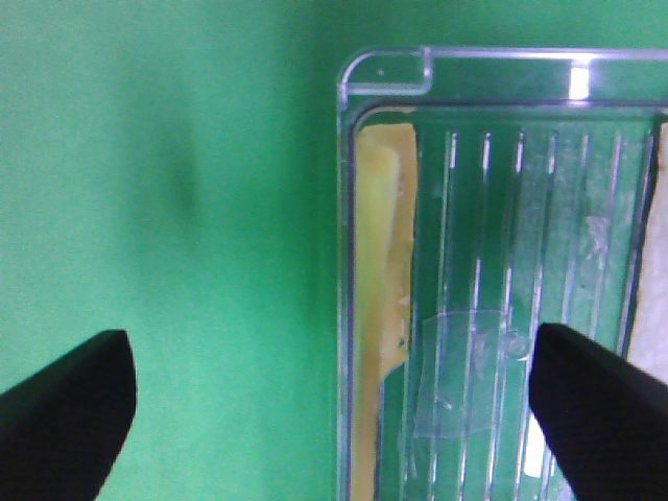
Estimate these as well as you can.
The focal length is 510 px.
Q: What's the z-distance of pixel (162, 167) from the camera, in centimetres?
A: 16.6
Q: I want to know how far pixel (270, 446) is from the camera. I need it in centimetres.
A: 19.1
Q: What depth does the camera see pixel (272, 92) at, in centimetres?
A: 16.2
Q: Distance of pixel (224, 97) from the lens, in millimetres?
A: 162
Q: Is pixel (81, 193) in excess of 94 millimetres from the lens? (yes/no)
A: Yes
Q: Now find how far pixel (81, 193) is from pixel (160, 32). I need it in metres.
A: 0.056
